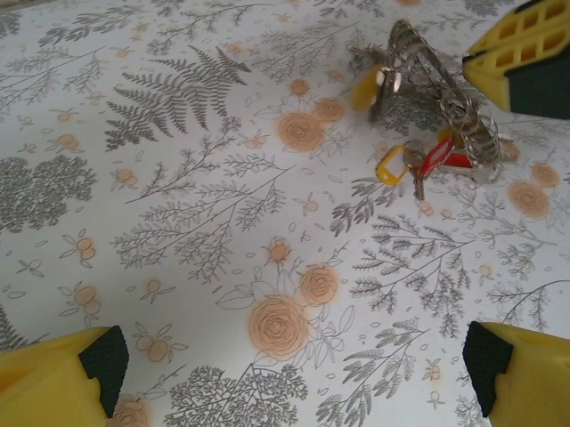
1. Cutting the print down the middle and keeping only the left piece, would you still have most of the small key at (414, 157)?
No.
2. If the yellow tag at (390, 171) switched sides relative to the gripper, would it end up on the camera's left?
Yes.
